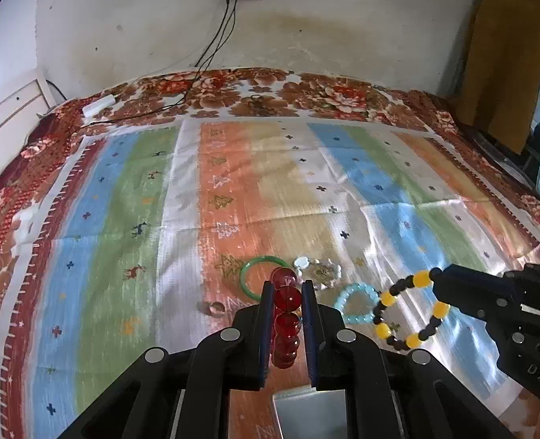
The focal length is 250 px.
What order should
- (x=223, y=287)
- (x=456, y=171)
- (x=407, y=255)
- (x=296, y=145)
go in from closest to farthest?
(x=223, y=287)
(x=407, y=255)
(x=296, y=145)
(x=456, y=171)

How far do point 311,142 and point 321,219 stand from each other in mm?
285

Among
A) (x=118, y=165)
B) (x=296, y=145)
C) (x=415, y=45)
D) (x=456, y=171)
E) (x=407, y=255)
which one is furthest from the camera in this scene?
(x=415, y=45)

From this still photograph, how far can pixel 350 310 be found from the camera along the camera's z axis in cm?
28.8

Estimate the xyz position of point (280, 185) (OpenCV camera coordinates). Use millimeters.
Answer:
(20, -65, 464)

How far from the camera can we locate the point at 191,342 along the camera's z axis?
242 millimetres

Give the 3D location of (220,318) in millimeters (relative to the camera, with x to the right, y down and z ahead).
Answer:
(-60, 117, 271)

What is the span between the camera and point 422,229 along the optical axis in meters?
0.409

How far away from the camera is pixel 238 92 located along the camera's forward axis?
0.797 m

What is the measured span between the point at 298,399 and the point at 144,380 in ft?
0.710

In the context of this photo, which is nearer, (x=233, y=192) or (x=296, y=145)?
(x=233, y=192)

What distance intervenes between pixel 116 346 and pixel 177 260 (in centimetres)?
14.9

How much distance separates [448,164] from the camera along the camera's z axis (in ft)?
2.163

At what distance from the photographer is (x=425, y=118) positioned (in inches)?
34.78

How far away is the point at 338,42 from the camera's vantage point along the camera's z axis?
32.22 inches

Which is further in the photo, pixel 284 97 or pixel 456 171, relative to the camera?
pixel 284 97

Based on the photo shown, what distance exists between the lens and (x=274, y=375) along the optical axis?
22.7cm

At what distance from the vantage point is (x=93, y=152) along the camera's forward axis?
520mm

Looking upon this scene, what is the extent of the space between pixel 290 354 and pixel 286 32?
1.056 m

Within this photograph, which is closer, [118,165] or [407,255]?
[407,255]

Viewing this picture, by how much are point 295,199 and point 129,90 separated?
84.0cm

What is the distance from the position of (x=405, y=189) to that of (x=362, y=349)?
0.527m

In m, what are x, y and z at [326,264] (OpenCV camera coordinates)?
(0.080, 0.065, 0.340)
